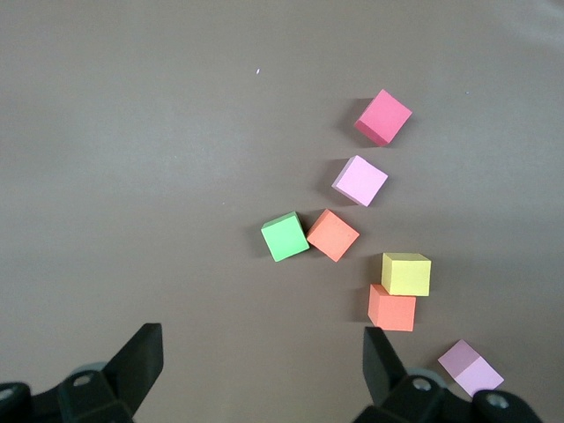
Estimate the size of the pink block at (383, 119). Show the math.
Real size ≈ 6.2 cm
Endpoints: (367, 107), (398, 131)
Size in pixels = √((398 - 367)² + (131 - 107)²) = 39 px
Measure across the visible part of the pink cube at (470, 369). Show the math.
Real size ≈ 5.7 cm
Endpoints: (458, 383), (482, 358)
Size in pixels = √((482 - 458)² + (383 - 358)²) = 35 px
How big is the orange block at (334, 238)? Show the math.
Real size ≈ 6.6 cm
Endpoints: (315, 223), (347, 248)
Size in pixels = √((347 - 315)² + (248 - 223)²) = 41 px
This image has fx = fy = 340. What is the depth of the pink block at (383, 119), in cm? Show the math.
Depth = focal length × real size / size in pixels = 340 × 6.2 / 39 = 54.1 cm
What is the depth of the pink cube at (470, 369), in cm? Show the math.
Depth = focal length × real size / size in pixels = 340 × 5.7 / 35 = 55.4 cm
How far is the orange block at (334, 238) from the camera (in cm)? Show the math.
Depth = focal length × real size / size in pixels = 340 × 6.6 / 41 = 54.7 cm
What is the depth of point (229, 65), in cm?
58.6
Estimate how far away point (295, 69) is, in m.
0.584
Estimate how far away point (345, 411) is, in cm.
64.5
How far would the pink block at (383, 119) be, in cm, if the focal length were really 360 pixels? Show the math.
Depth = focal length × real size / size in pixels = 360 × 6.2 / 39 = 57.2 cm
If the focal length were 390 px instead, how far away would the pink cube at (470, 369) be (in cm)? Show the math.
Depth = focal length × real size / size in pixels = 390 × 5.7 / 35 = 63.5 cm
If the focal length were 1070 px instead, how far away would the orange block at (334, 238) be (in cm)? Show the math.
Depth = focal length × real size / size in pixels = 1070 × 6.6 / 41 = 172.2 cm
